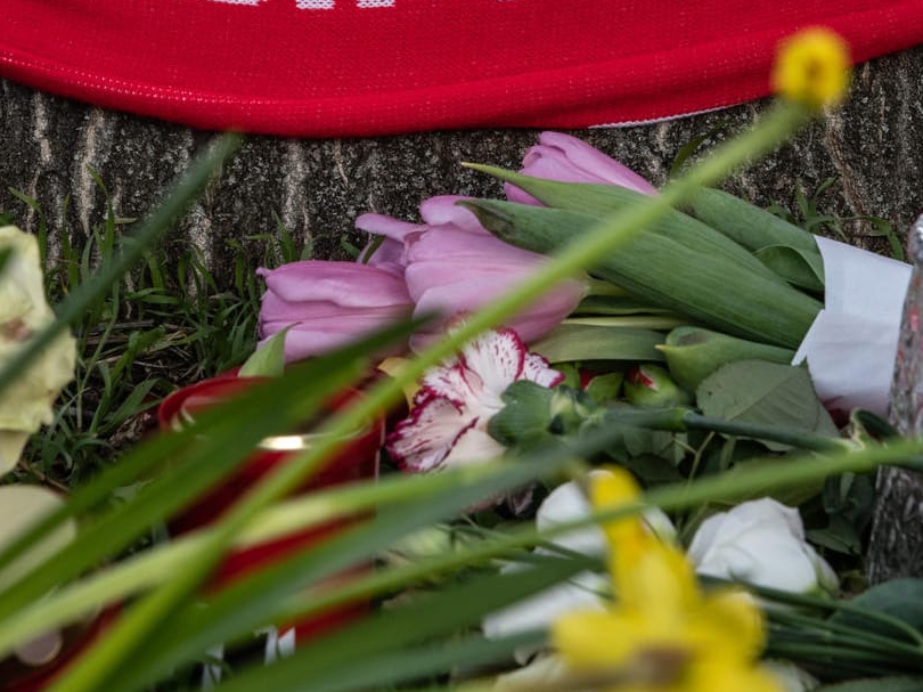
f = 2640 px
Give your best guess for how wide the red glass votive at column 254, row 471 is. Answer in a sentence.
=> I'd say 0.077 m.
